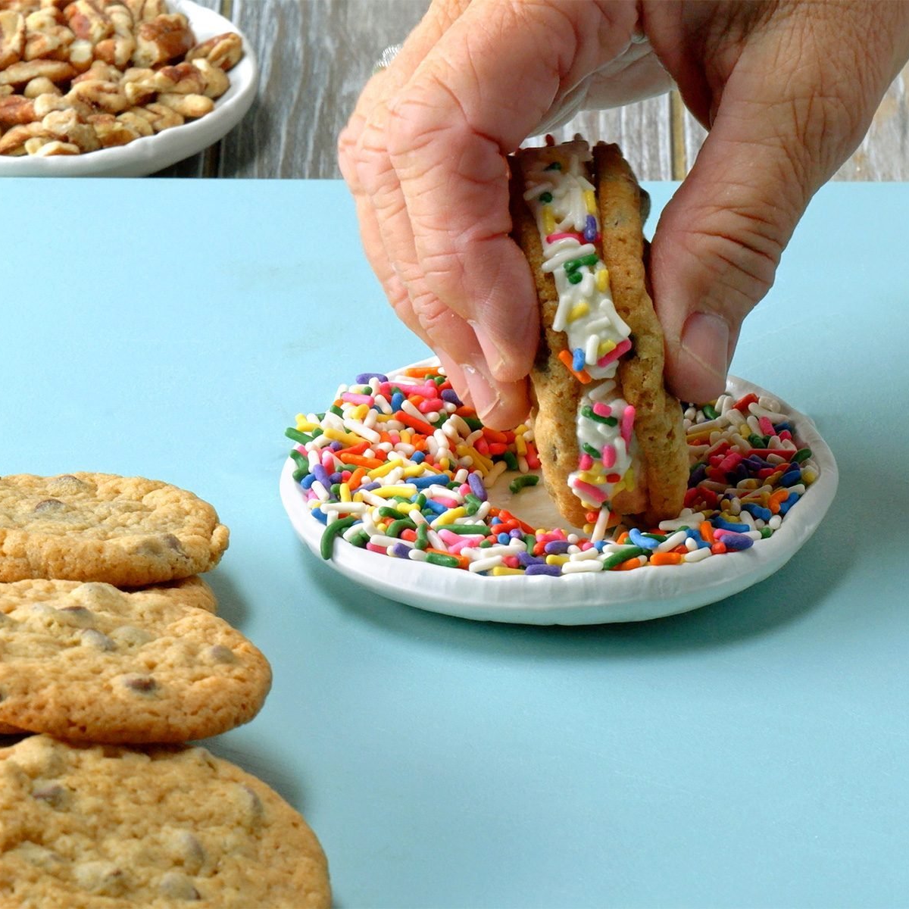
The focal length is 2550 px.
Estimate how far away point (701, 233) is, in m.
0.515
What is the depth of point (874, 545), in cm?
56.4
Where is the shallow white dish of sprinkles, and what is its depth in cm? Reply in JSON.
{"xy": [590, 585], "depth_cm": 51.9}
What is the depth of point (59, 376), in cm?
61.6
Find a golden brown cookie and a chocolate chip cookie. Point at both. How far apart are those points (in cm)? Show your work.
Golden brown cookie: at (632, 312), depth ≈ 51.4 cm
Chocolate chip cookie: at (60, 526), depth ≈ 52.4 cm
Offset in the image plane ≈ 12.5 cm
Depth offset = 52.4 - 51.4 = 1.0 cm
Total distance = √(offset in the image plane² + depth offset²) = √(12.5² + 1.0²) = 12.5 cm
